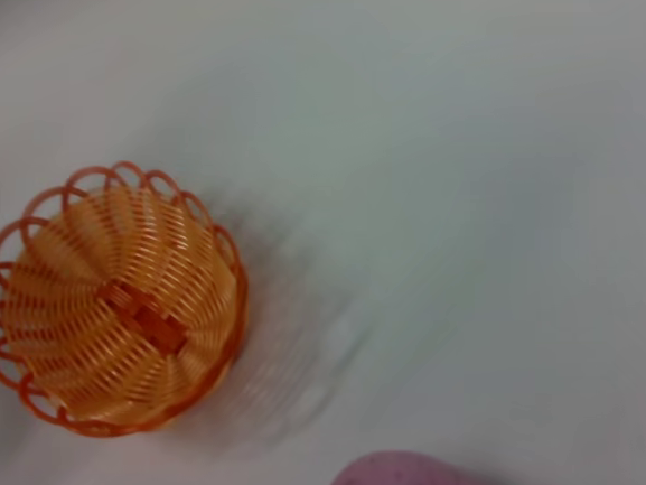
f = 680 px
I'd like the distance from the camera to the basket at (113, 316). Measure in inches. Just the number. 14.3
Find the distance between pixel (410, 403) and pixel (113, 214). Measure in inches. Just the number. 8.0
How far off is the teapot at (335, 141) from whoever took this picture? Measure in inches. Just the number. Not in view
